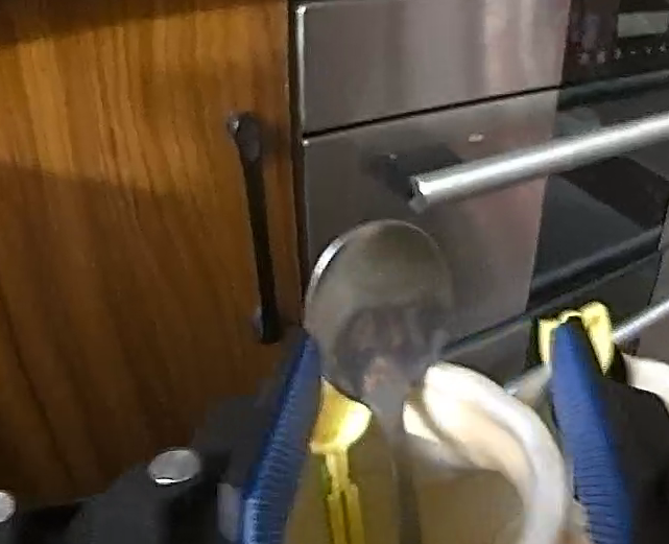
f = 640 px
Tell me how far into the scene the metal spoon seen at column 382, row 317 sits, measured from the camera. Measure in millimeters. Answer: 161
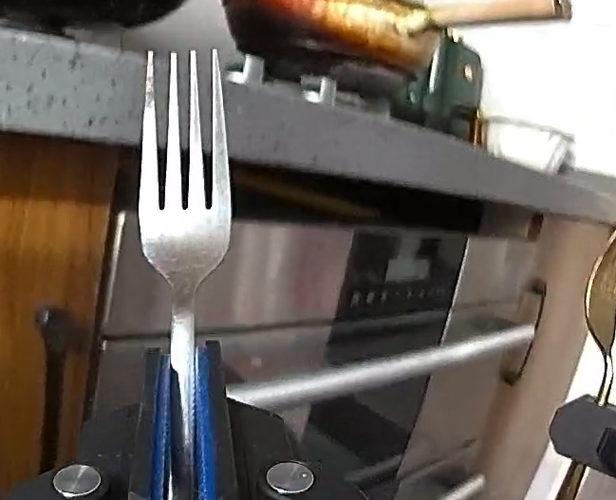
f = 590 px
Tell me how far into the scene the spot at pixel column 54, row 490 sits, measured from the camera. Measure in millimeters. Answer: 73
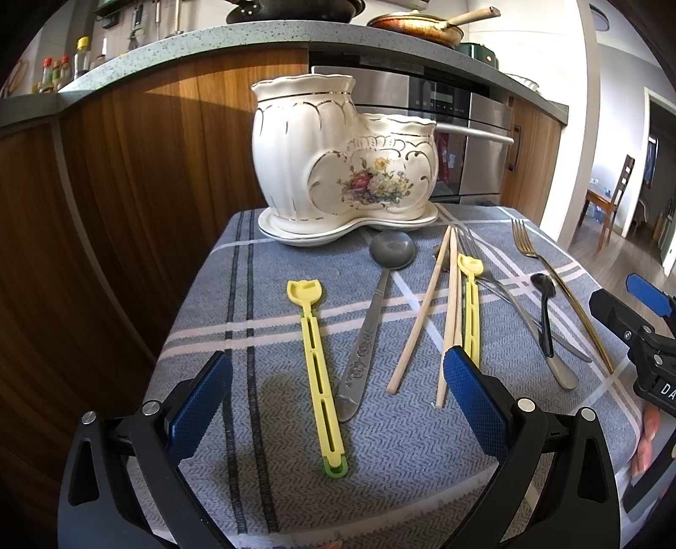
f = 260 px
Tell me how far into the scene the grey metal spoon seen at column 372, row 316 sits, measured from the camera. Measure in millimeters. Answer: 170
